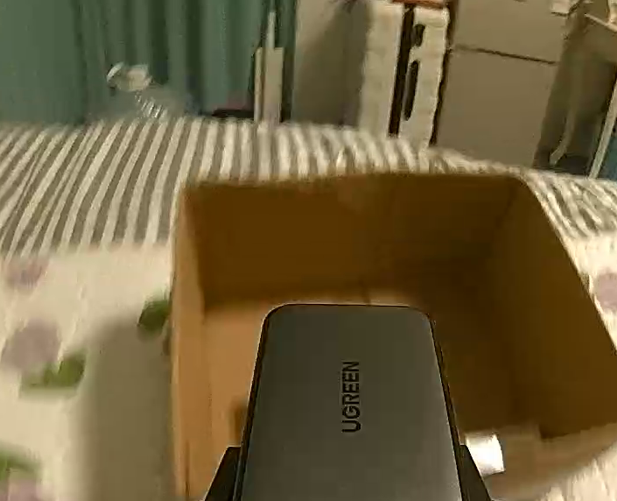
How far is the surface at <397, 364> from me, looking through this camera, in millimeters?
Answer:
Around 118 mm.
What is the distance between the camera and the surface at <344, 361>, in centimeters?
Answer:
Maybe 12 cm.
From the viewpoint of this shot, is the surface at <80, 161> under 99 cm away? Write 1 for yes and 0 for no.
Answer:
1
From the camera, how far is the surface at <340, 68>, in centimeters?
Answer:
Looks like 209 cm.
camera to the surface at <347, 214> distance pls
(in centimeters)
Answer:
Depth: 33 cm.
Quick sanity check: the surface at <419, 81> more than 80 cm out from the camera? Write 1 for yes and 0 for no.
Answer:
1
